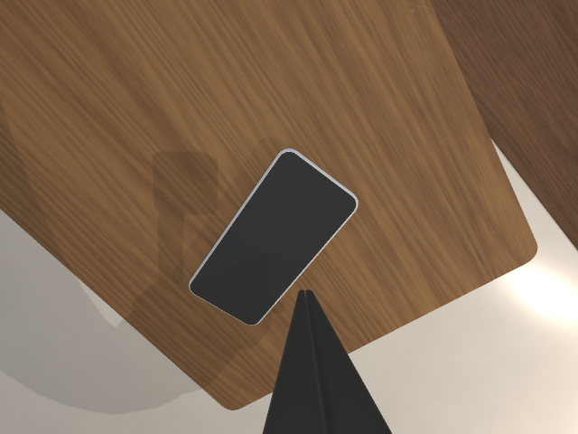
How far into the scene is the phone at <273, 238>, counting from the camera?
21.0 cm

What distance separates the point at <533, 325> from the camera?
24.6 cm

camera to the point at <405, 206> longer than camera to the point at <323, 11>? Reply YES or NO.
YES

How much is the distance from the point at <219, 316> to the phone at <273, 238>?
10.3 cm

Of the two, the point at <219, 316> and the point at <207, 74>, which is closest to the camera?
the point at <207, 74>

